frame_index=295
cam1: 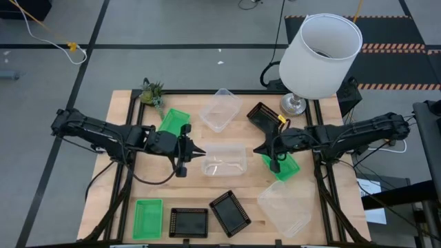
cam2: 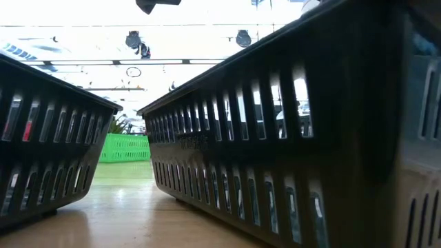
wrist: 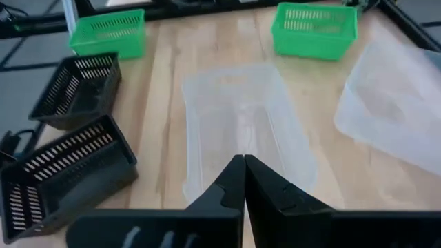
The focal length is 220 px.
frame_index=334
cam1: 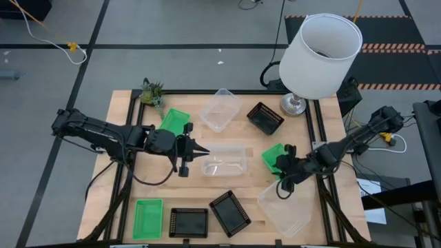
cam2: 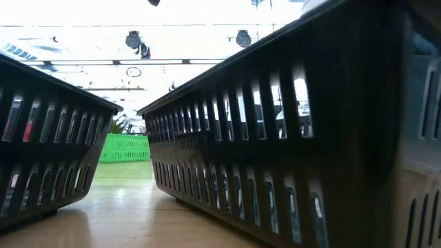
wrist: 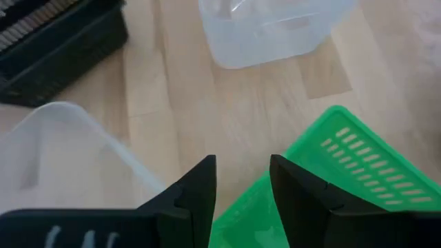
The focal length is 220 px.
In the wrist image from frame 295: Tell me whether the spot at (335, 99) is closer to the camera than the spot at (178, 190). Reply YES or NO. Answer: NO
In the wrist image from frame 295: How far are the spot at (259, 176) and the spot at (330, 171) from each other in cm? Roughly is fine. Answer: About 26 cm
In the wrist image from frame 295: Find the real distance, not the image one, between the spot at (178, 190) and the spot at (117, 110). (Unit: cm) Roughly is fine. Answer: About 20 cm
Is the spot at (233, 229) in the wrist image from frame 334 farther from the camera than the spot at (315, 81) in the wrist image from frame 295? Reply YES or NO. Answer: NO
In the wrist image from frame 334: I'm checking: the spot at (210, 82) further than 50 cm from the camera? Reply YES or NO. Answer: NO
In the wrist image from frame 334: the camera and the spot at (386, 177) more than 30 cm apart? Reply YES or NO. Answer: NO
